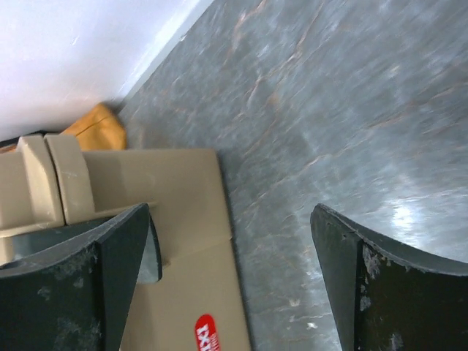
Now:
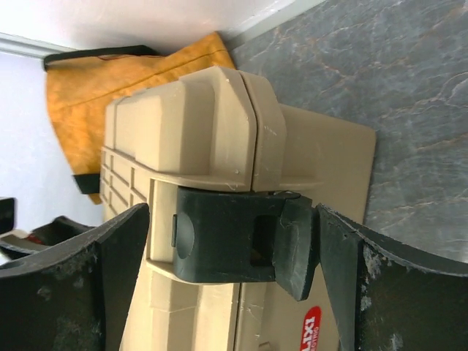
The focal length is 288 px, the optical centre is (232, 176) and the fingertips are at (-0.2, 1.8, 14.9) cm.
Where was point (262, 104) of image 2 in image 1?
[62, 156]
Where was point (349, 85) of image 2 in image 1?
[193, 119]
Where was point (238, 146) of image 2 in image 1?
[45, 192]
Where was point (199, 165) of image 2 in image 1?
[23, 216]
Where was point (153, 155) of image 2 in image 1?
out of view
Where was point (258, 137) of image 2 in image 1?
[59, 181]
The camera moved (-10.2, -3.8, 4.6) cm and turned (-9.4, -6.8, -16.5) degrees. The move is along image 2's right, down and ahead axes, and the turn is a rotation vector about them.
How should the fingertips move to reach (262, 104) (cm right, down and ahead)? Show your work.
Same point in image 1: (62, 156)
Lens distortion: small
Without the rotation = (62, 156) rotated by (9.4, 6.8, 16.5) degrees = (118, 68)
Shift in x = 118 − 262 = -144 px
Pixels from centre = 118 − 232 = -114 px
Depth = (focal length × move right − pixels from centre × move ahead) / shift = (288 × (-10.2) − (-114) × 4.6) / (-144) = (-2937.6 − (-524.4)) / (-144) = -2413.2 / (-144) = 16.8 cm
Right of the camera = (x − centre x) × depth / focal length = (262 − 232) × 16.8 / 288 = 1.8 cm
Down from the camera = (y − centre y) × depth / focal length = (104 − 176) × 16.8 / 288 = -4.2 cm
From the fingertips = (right, down, depth) − fingertips = (1.8, -4.2, 16.8) − (-0.2, 1.8, 14.9) = (2.0, -6.0, 1.9) cm
Is that point where the fingertips would close? no
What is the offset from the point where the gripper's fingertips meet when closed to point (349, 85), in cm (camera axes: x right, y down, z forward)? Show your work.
Same point in image 1: (193, 119)
Lens distortion: small
Without the rotation = (193, 119) rotated by (9.4, 6.8, 16.5) degrees = (251, 65)
Shift in x = 251 − 349 = -98 px
Pixels from centre = 251 − 232 = 19 px
Depth = (focal length × move right − pixels from centre × move ahead) / shift = (288 × (-10.2) − 19 × 4.6) / (-98) = (-2937.6 − 87.4) / (-98) = -3025 / (-98) = 30.9 cm
Right of the camera = (x − centre x) × depth / focal length = (349 − 232) × 30.9 / 288 = 12.6 cm
Down from the camera = (y − centre y) × depth / focal length = (85 − 176) × 30.9 / 288 = -9.8 cm
From the fingertips = (right, down, depth) − fingertips = (12.6, -9.8, 30.9) − (-0.2, 1.8, 14.9) = (12.8, -11.6, 16.0) cm
Is that point where the fingertips would close? no
